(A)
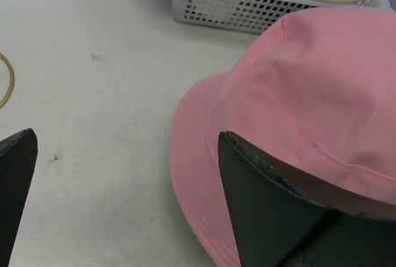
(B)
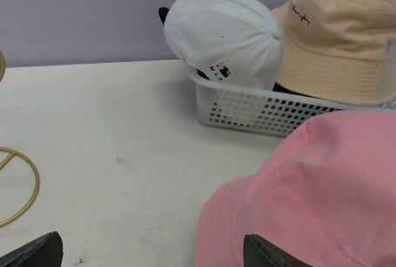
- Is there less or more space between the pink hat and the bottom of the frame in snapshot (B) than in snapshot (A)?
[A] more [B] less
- [B] less
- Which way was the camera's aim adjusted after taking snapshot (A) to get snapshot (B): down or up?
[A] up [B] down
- [A] up
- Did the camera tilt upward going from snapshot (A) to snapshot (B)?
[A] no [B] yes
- [B] yes
